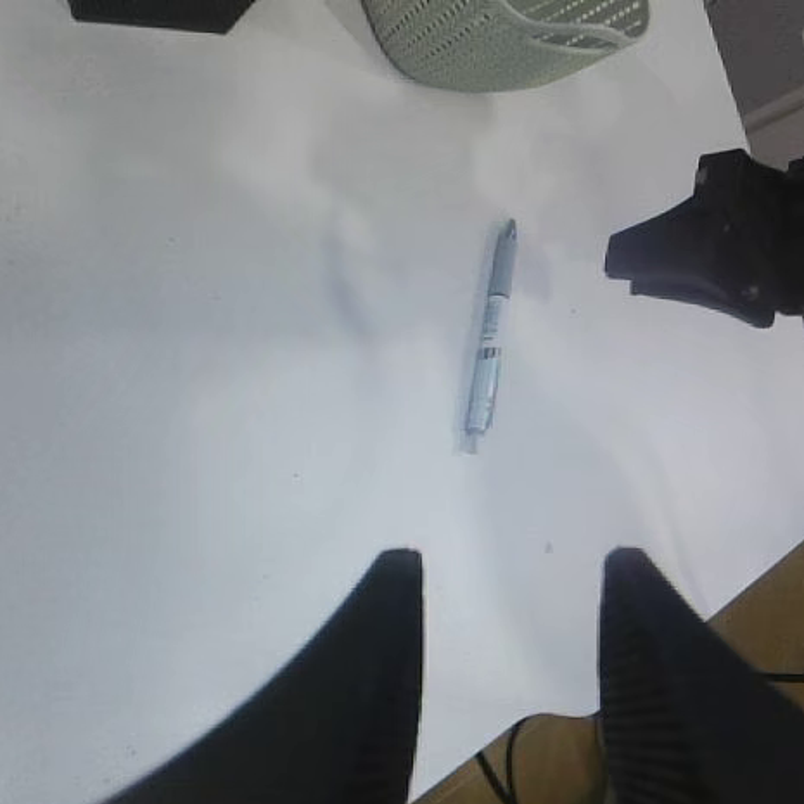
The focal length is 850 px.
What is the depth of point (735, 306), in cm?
36.3
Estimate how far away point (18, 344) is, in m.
0.318
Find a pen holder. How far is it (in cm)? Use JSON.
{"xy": [453, 44], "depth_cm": 44.0}
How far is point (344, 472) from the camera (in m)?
0.400
